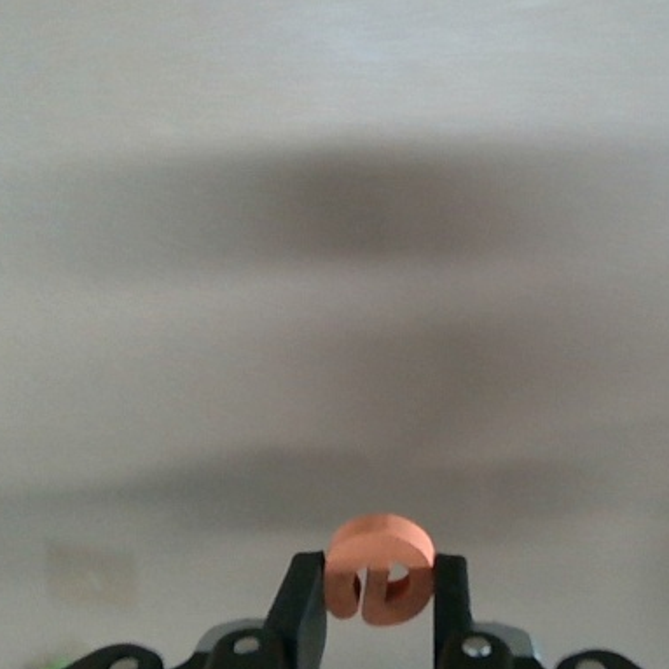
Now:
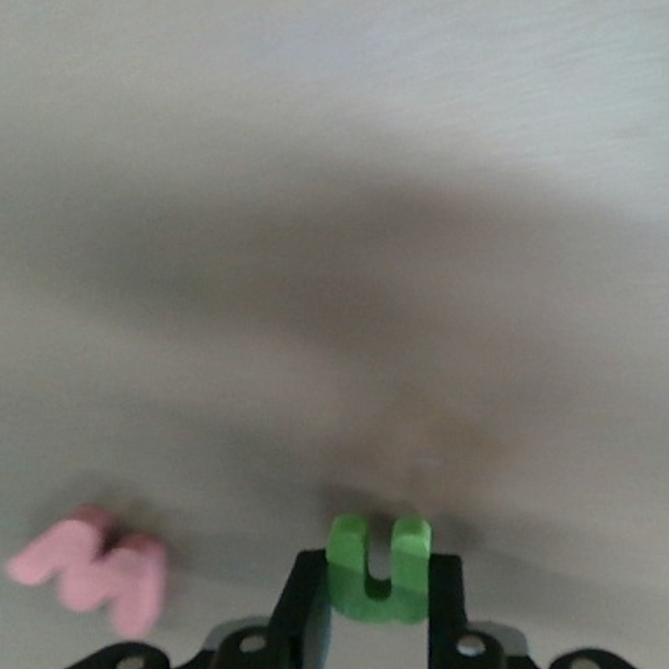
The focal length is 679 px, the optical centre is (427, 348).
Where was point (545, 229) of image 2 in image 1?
[73, 420]
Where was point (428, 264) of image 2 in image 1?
[19, 470]
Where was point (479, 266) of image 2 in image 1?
[49, 459]
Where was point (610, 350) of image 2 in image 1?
[162, 475]
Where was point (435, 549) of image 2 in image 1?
on the gripper
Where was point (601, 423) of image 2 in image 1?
[187, 522]
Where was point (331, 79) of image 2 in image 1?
out of view
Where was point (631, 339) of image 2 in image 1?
[170, 464]
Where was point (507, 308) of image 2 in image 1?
[82, 476]
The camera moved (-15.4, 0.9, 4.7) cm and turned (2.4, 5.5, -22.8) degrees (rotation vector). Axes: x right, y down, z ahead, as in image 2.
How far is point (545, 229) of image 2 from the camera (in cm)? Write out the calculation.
In image 1: (73, 420)
Lens distortion: small
Corrected for the turn = (73, 420) rotated by (-2.4, -5.5, 22.8) degrees = (-19, 288)
Parallax in x = -19 - 545 = -564 px
Pixels from centre = -19 - 427 = -446 px
Depth = (focal length · move right - pixels from centre · move ahead) / parallax = (679 · (-15.4) - (-446) · 4.7) / (-564) = (-10456.6 - (-2096.2)) / (-564) = -8360.4 / (-564) = 14.8 cm
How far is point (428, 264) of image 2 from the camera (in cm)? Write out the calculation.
In image 1: (19, 470)
Lens distortion: small
Corrected for the turn = (19, 470) rotated by (-2.4, -5.5, 22.8) degrees = (-99, 314)
Parallax in x = -99 - 428 = -527 px
Pixels from centre = -99 - 427 = -526 px
Depth = (focal length · move right - pixels from centre · move ahead) / parallax = (679 · (-15.4) - (-526) · 4.7) / (-527) = (-10456.6 - (-2472.2)) / (-527) = -7984.4 / (-527) = 15.2 cm
